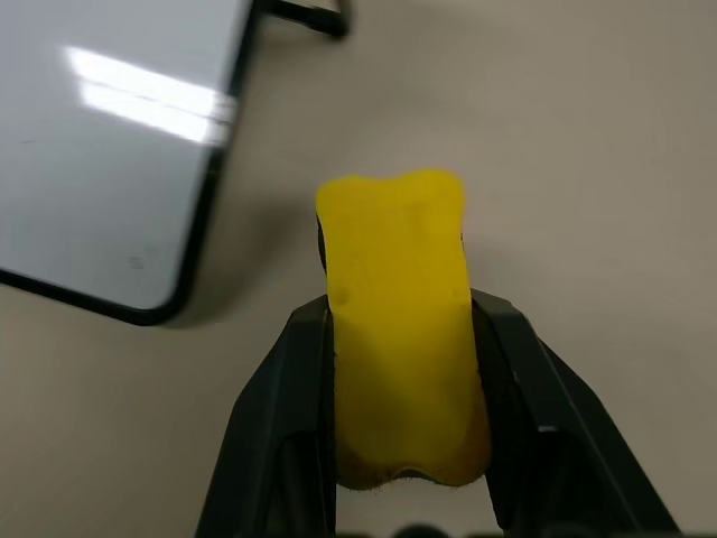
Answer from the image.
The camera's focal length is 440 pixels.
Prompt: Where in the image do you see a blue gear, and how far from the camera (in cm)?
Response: I'd need a view that shows the blue gear, and this one doesn't.

Prompt: What is the distance between the camera and the yellow eraser, in cm?
Response: Somewhere near 8.4 cm.

Prompt: Distance from camera to pixel (301, 376): does it exceed 9.9 cm?
Response: No.

Prompt: the depth at pixel (300, 418), in cm?
Response: 6.2 cm from the camera.

